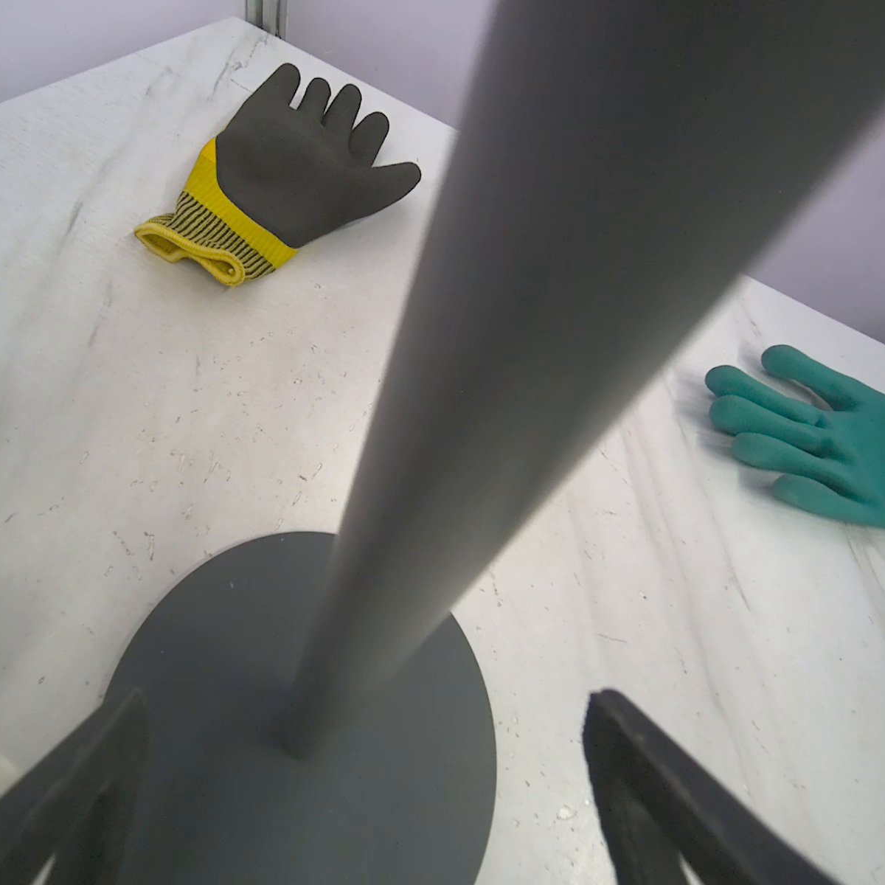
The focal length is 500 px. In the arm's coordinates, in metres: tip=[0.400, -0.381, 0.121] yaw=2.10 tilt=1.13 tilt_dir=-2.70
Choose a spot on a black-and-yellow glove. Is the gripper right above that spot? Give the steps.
Black-and-yellow glove: pixel (284, 179)
Going straight down, the gripper lands at: (326, 768)
Offset right in the picture ≈ -0.045 m
Offset up in the picture ≈ 0.294 m
Picture right, in the arm's axes = (cos(yaw), sin(yaw)) = (cos(2.10), sin(2.10)) = (-0.505, 0.863)
Picture up, in the arm's axes = (-sin(yaw), cos(yaw)) = (-0.863, -0.505)
Move = offset right × picture right + offset up × picture up = -0.045 × (-0.505, 0.863) + 0.294 × (-0.863, -0.505) = (-0.231, -0.187) m
New position = tip + move = (0.400, -0.381) + (-0.231, -0.187) = (0.169, -0.568) m
Distance to move = √((-0.231)² + (-0.187)²) = 0.297 m
Lined up (within 0.02 m)? 0.297 ≥ 0.02, so no
